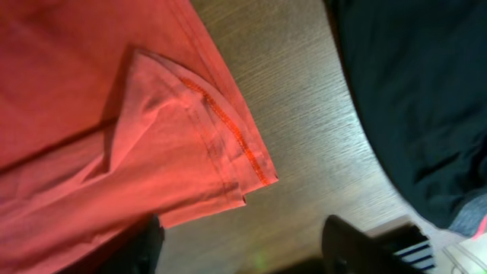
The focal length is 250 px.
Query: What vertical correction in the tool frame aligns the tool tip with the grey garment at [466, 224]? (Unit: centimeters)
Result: Go 12.3 cm down.
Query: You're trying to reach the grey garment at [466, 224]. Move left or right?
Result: Right, as far as I can tell.
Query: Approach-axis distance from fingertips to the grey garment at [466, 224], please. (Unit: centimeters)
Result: Still 12.9 cm.
